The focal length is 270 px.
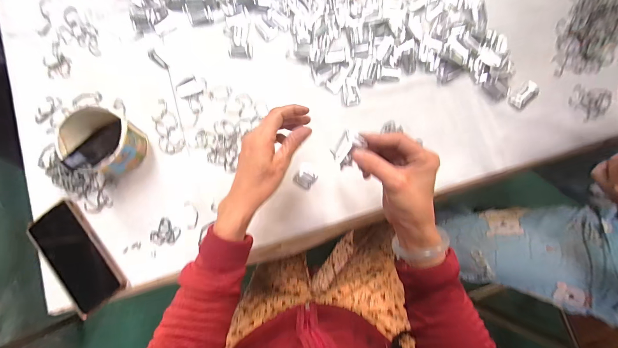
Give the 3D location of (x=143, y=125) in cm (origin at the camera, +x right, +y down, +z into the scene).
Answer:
(-27.3, -8.0, 45.2)

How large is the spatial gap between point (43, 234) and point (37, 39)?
32.8cm

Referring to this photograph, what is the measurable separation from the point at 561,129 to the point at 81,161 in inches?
28.94

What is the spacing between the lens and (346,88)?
46.4 centimetres

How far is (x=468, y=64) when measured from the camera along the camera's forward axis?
0.469 meters

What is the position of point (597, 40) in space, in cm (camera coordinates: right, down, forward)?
(51.0, -23.6, 48.5)

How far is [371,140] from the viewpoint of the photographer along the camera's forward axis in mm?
286

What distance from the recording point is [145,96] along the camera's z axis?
0.458m

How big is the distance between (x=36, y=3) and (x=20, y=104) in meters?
0.181

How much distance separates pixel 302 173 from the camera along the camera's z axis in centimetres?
45.0

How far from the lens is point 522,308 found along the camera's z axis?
0.843 meters

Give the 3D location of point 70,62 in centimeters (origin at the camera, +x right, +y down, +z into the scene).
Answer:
(-40.5, -18.9, 46.7)

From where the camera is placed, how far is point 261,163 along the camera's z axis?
30.2 centimetres

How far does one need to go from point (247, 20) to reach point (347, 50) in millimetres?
182

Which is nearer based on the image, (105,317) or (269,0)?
(269,0)

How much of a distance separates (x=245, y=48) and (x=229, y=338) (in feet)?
1.659

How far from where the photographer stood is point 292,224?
1.460 ft

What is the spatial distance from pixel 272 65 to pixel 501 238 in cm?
56.3

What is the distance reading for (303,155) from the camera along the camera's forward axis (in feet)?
1.505

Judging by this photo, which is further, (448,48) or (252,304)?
(252,304)
